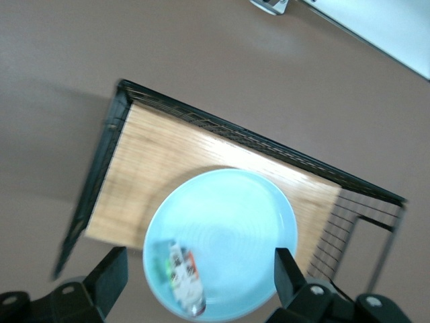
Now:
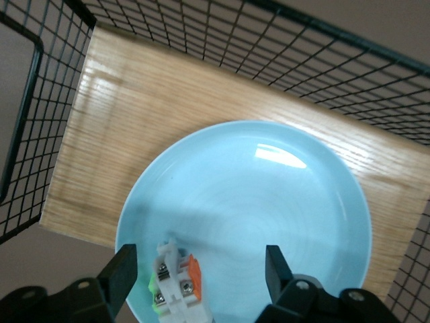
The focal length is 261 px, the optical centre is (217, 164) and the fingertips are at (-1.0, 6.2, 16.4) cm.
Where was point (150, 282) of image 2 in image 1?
[167, 268]
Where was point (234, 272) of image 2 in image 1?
[215, 261]
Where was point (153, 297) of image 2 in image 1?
[169, 277]
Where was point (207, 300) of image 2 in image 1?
[200, 278]
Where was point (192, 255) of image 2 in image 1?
[190, 250]
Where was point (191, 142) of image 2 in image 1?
[195, 181]
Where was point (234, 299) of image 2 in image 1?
[214, 278]
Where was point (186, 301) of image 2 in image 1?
[190, 279]
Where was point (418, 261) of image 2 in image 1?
[324, 250]
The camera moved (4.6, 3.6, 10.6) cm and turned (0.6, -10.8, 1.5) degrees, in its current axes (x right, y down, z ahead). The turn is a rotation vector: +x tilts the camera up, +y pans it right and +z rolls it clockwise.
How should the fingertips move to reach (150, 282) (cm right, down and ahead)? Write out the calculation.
In image 1: (167, 268)
Lens distortion: small
Corrected for the turn = (167, 268) rotated by (-0.6, 10.8, -1.5) degrees = (219, 270)
Shift in x = 219 - 150 = 69 px
Pixels from centre = 219 - 217 = 2 px
Depth = (focal length * move right - pixels from centre * move ahead) / shift = (261 * 4.6 - 2 * 10.6) / 69 = (1200.6 - 21.2) / 69 = 1179.4 / 69 = 17.1 cm
Right of the camera = (x - centre x) * depth / focal length = (150 - 217) * 17.1 / 261 = -4.4 cm
Down from the camera = (y - centre y) * depth / focal length = (282 - 164) * 17.1 / 261 = 7.7 cm
Offset = (right, down, depth) - fingertips = (-4.4, 7.7, 17.1) - (-1.0, 6.2, 16.4) = (-3.4, 1.5, 0.7) cm
Would closing now pinch that exact spot? maybe
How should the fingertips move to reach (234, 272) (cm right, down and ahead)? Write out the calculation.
In image 1: (215, 261)
Lens distortion: small
Corrected for the turn = (215, 261) rotated by (-0.6, 10.8, -1.5) degrees = (267, 265)
Shift in x = 267 - 234 = 33 px
Pixels from centre = 267 - 217 = 50 px
Depth = (focal length * move right - pixels from centre * move ahead) / shift = (261 * 4.6 - 50 * 10.6) / 33 = (1200.6 - 530) / 33 = 670.6 / 33 = 20.3 cm
Right of the camera = (x - centre x) * depth / focal length = (234 - 217) * 20.3 / 261 = 1.3 cm
Down from the camera = (y - centre y) * depth / focal length = (272 - 164) * 20.3 / 261 = 8.4 cm
Offset = (right, down, depth) - fingertips = (1.3, 8.4, 20.3) - (-1.0, 6.2, 16.4) = (2.3, 2.2, 3.9) cm
Would closing now pinch that exact spot? no
